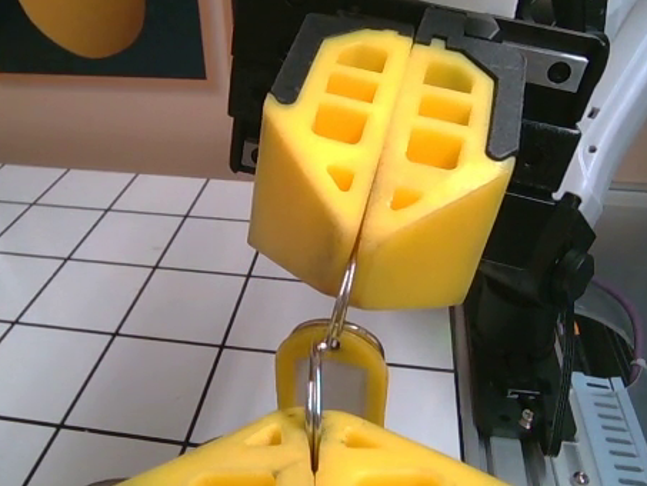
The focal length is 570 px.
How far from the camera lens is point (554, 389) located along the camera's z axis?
1.438ft

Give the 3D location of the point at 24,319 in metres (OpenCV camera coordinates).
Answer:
(-0.279, 0.071, 0.515)

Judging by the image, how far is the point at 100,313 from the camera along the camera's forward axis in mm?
524

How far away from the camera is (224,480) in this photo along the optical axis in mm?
72

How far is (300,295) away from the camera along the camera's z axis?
0.549 m

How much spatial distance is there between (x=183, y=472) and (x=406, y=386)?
407 millimetres

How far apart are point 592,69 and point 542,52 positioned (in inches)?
0.56

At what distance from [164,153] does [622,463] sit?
0.653 metres

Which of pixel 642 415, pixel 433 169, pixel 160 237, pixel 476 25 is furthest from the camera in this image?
pixel 160 237

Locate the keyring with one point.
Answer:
[340,310]

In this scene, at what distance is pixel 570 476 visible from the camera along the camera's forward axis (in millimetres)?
393

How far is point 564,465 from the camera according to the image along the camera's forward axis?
401mm

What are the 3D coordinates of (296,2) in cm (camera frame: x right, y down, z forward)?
(-0.7, -6.4, 15.0)

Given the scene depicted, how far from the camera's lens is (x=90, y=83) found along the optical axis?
75.8 cm

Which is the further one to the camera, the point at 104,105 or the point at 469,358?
the point at 104,105

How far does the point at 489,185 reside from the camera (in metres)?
0.105

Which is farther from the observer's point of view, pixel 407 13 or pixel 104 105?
pixel 104 105

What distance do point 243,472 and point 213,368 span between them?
1.363 ft
